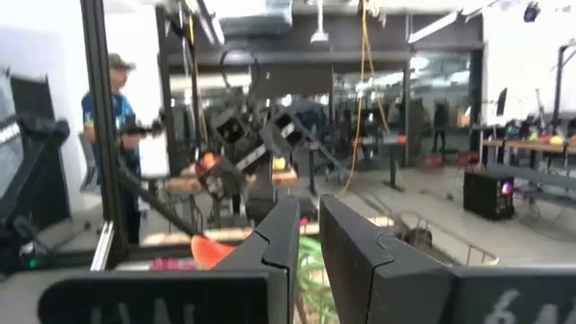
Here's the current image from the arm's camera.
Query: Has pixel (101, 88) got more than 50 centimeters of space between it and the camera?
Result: Yes.
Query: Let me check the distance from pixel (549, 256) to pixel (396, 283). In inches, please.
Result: About 86.4 inches.
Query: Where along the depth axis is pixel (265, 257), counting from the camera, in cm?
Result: About 6.2 centimeters.
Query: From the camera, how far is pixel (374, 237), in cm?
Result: About 7.2 centimeters.
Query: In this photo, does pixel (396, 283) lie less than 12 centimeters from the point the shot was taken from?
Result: Yes.
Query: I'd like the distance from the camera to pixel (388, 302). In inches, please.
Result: About 2.0 inches.
